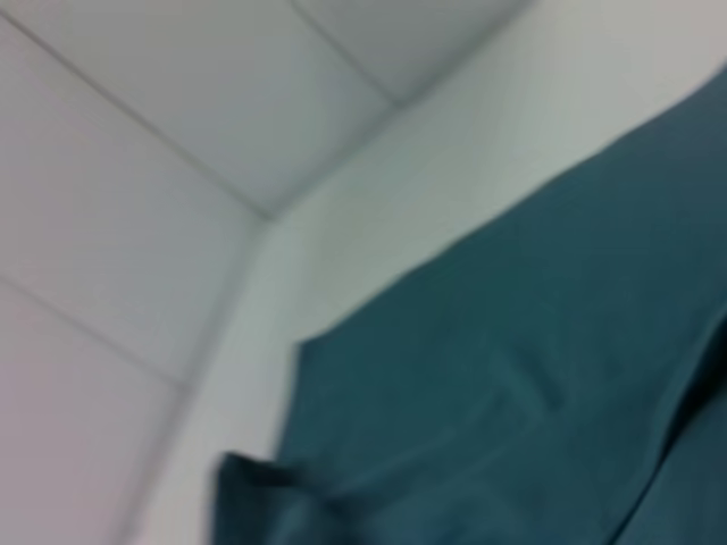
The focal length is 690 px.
[request] So how far away from us is the spot at pixel (281, 345) in this picture? Report lengths in cm.
[reply] 93.5 centimetres
[request] Depth reading at the spot at pixel (425, 282)? Report lengths in cm.
[reply] 68.3 centimetres
[request] Which one's further back, the spot at pixel (200, 69) or the spot at pixel (579, 315)?
[reply] The spot at pixel (200, 69)
[request] Kindly provide the distance between the spot at pixel (541, 323) and the spot at pixel (425, 282). Report lengths in cm.
[reply] 20.5 centimetres
